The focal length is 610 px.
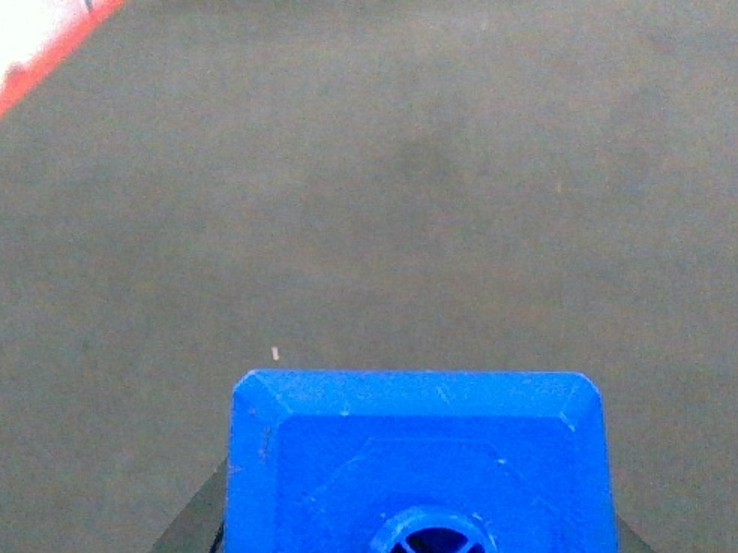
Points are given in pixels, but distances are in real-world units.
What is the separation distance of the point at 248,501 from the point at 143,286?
463 mm

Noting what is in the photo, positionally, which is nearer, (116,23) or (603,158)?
(603,158)

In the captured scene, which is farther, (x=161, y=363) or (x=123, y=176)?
(x=123, y=176)

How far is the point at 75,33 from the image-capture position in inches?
39.47

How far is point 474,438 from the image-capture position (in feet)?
0.23

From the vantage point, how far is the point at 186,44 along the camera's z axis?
0.92 metres

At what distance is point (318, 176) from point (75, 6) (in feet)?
2.37

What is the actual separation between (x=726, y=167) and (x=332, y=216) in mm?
357

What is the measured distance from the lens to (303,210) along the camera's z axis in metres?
0.56

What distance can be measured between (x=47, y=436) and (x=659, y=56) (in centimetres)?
76.4

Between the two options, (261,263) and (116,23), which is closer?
(261,263)

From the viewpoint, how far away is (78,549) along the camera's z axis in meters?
0.32

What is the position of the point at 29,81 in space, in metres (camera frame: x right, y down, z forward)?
(-0.486, -0.279, 0.871)

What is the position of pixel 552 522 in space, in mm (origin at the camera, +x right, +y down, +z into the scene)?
(21, 28, 67)

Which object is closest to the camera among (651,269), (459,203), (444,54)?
(651,269)

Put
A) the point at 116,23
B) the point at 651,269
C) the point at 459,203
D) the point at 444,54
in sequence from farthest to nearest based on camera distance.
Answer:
1. the point at 116,23
2. the point at 444,54
3. the point at 459,203
4. the point at 651,269

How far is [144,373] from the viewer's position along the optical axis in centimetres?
42.0

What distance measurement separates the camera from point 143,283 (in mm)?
497

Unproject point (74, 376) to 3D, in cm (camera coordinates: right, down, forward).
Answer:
(-21.2, 7.2, 42.5)

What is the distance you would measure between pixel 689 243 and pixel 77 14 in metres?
1.03

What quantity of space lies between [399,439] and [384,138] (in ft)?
1.98

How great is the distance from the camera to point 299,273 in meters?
0.49

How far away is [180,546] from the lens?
67 mm
